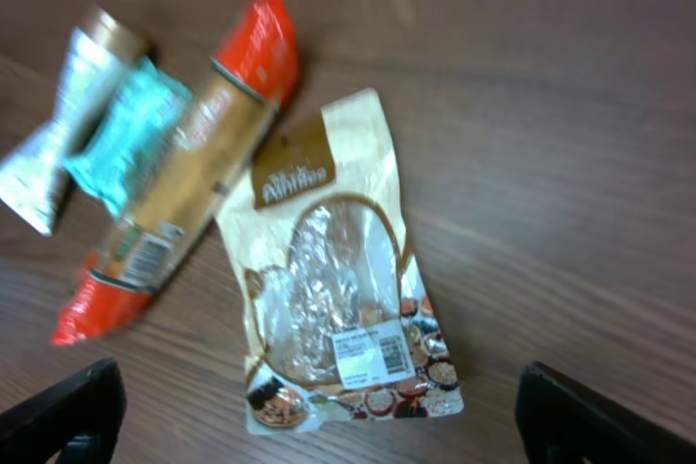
Poking the wrapper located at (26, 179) so it moves toward the image's vertical centre line: right or left side?
Answer: Left.
After mirroring the image left-to-right, which would appear higher, the wrapper or the printed barcode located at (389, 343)?
Answer: The wrapper.
Imagine wiping the image blank with a sideways stroke beginning at the left border. Does the wrapper vanish ahead of the centre point?
Answer: Yes.
If a wipe transition reveals the image starting from the right edge, is the gripper revealed before or after the printed barcode?
Answer: After.
Which direction, right or left, do you sweep the printed barcode to get it closer to the gripper, as the camera sees it?
Answer: Left.
